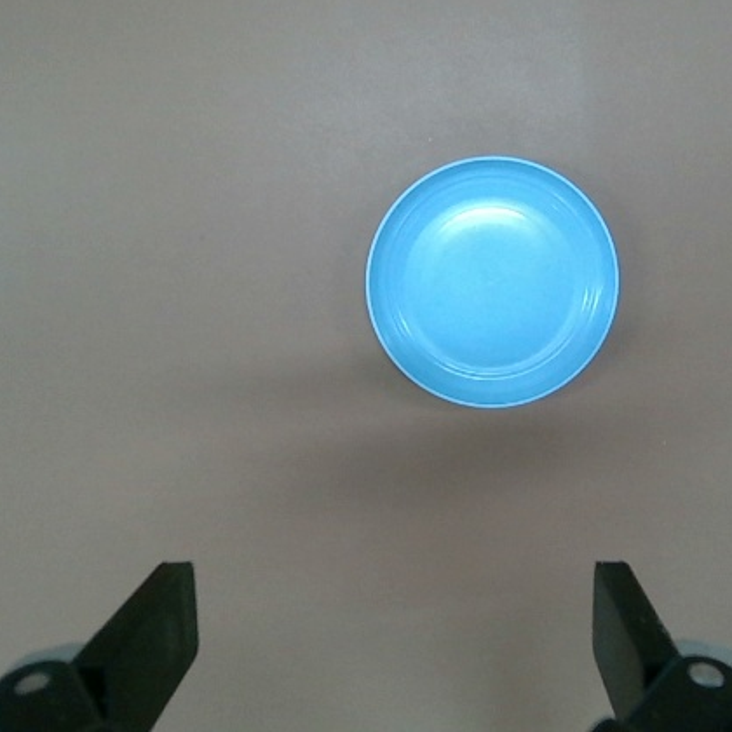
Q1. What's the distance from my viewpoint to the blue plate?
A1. Looks like 543 mm.

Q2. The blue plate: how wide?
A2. Just about 197 mm.

